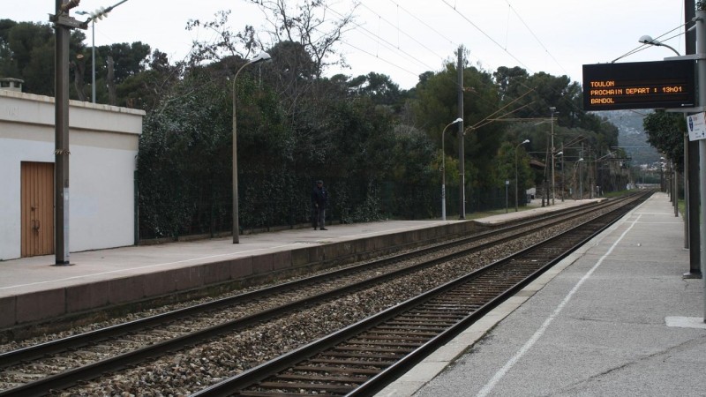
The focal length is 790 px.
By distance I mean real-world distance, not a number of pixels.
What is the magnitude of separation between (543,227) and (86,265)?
27.2 m

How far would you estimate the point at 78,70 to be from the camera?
159 feet

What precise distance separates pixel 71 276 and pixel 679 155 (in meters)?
21.0

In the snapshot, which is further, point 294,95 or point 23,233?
point 294,95

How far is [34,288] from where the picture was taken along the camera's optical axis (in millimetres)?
12641

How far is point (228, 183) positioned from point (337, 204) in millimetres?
9391

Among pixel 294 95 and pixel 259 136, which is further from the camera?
pixel 294 95

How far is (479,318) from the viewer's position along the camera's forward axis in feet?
40.8

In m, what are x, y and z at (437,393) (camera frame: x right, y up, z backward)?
(0.75, -1.74, -7.10)

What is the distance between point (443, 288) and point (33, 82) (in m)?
43.6

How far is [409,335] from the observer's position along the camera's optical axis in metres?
11.1

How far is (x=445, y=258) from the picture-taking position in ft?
74.7

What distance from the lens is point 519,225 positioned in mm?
41469

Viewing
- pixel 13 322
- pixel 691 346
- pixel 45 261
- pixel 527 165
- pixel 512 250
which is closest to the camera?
pixel 691 346

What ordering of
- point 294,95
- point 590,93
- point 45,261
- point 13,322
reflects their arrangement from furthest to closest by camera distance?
point 294,95 → point 45,261 → point 590,93 → point 13,322

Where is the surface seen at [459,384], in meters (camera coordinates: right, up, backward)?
(0.99, -1.73, -7.41)

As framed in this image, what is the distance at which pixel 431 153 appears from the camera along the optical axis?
47.1m

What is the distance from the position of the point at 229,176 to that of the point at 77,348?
667 inches

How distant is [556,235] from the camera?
103ft

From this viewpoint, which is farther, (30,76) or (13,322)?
(30,76)

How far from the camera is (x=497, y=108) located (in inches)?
2398

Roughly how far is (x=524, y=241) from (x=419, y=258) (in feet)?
25.0

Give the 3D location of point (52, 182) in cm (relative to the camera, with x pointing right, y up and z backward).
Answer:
(-747, 41, -1972)
